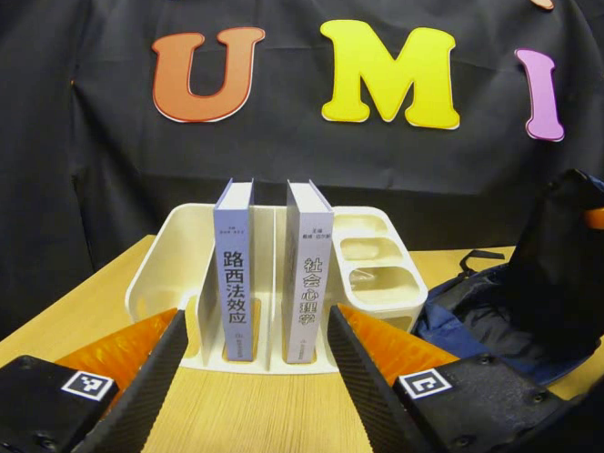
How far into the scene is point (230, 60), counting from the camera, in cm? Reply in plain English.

The range from the camera to point (230, 60) is 57.0 cm.

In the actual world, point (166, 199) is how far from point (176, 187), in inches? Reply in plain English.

Between point (166, 199) and point (176, 187), the distance is 1.9 in.

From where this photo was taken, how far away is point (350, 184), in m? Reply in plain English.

The distance from the camera to point (350, 184) is 0.654 m.

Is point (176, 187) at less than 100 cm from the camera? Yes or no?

Yes.

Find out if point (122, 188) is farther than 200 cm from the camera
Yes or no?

No.

